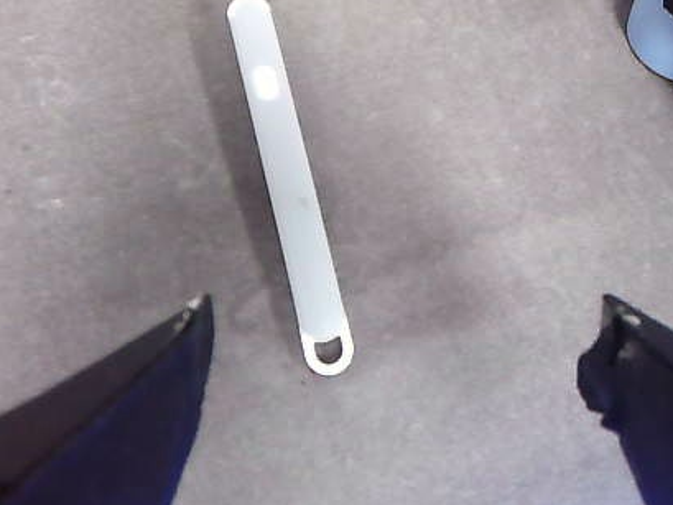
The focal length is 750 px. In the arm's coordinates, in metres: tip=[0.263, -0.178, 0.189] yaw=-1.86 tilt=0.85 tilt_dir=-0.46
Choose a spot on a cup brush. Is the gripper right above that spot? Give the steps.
Cup brush: at (270, 89)
Going straight down, the gripper lands at: (321, 466)
Error right in the picture: about -0.031 m
Error up in the picture: about 0.148 m
Picture right, in the arm's axes = (cos(yaw), sin(yaw)) = (cos(-1.86), sin(-1.86)) = (-0.285, -0.958)
Picture up, in the arm's axes = (-sin(yaw), cos(yaw)) = (0.958, -0.285)
Move = error right * picture right + error up * picture up = -0.031 * (-0.285, -0.958) + 0.148 * (0.958, -0.285) = (0.151, -0.012) m
Target = tip + move = (0.263, -0.178) + (0.151, -0.012) = (0.414, -0.190) m
Distance to move = sqrt(0.151^2 + (-0.012)^2) = 0.151 m
Lined up (within 0.02 m)? 0.151 >= 0.02, so no
